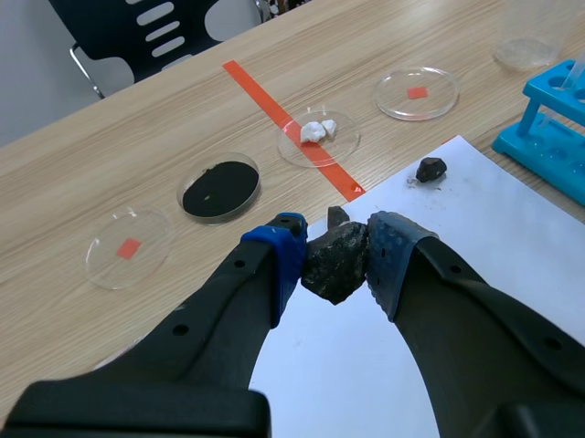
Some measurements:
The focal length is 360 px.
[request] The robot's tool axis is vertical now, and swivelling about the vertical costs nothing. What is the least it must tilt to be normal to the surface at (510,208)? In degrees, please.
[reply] 0°
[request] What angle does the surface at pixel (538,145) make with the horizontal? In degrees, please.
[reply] 2°
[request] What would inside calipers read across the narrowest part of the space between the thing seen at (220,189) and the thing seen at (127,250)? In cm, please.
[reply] 5.5 cm
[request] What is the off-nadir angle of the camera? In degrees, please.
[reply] 37°
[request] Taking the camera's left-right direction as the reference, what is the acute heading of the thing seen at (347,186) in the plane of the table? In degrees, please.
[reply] 60°
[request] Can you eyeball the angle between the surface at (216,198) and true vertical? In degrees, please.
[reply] 88°
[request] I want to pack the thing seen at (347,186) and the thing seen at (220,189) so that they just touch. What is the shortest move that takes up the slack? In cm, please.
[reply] 5.1 cm
